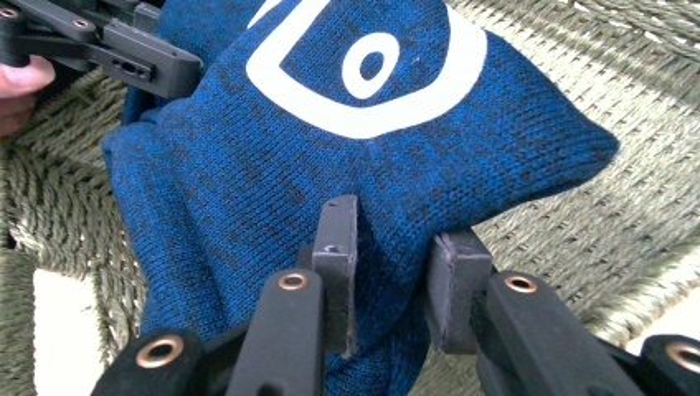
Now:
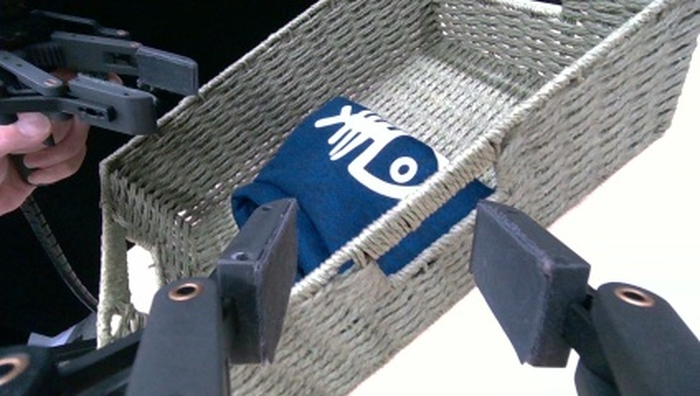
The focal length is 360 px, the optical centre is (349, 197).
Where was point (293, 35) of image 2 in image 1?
out of view
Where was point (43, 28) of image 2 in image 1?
out of view
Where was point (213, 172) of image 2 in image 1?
hidden
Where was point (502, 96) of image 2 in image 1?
[591, 66]
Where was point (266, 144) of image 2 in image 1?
hidden
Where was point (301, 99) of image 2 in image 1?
hidden
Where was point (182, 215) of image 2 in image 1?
hidden
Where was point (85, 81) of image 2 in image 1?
moved
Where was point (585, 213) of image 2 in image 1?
out of view
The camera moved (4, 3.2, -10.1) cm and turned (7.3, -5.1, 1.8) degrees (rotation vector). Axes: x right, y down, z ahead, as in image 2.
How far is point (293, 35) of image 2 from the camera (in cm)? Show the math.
Match in image 1: out of view, so can't triangulate
Depth: about 35.2 cm
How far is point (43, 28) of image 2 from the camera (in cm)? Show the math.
Match in image 1: out of view, so can't triangulate
Depth: about 22.8 cm
